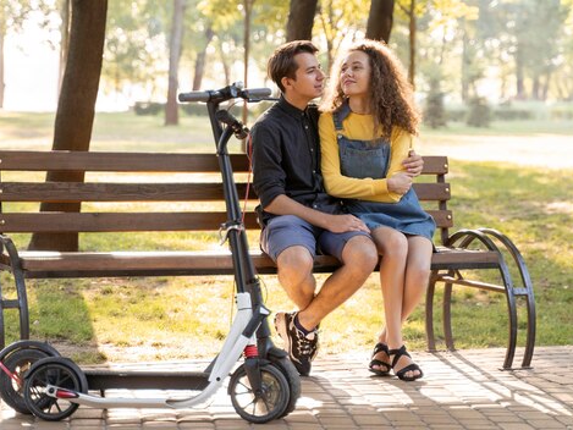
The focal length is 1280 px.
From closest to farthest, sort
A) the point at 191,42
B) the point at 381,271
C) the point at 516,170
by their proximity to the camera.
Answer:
the point at 381,271, the point at 516,170, the point at 191,42

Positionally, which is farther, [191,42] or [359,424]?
[191,42]

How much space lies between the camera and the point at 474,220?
14.3 meters

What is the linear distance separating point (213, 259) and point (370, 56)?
1230mm

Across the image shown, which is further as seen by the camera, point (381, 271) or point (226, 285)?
point (226, 285)

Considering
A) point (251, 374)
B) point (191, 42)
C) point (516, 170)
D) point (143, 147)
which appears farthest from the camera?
point (191, 42)

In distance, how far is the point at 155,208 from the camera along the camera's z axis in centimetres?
1551

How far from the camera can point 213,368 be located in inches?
189

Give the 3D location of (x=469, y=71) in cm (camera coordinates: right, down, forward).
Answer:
(1059, -830, 7406)

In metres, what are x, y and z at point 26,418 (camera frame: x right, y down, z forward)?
(-1.01, 0.79, 4.94)

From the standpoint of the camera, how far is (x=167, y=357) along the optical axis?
22.8ft

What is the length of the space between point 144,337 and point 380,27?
655cm

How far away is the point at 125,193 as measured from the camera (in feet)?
20.4

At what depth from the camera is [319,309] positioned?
5636mm

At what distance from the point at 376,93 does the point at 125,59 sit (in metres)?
63.9

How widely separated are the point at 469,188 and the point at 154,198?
12.3 metres

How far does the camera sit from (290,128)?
5.82 metres

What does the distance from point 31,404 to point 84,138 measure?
4637 millimetres

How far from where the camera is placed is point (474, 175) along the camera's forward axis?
68.3 ft

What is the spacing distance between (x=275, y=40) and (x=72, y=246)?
59775 mm

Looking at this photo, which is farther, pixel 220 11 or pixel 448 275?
pixel 220 11

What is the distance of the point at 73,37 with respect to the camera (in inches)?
363

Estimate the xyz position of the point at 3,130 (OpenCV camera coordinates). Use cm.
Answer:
(-793, -238, 3562)
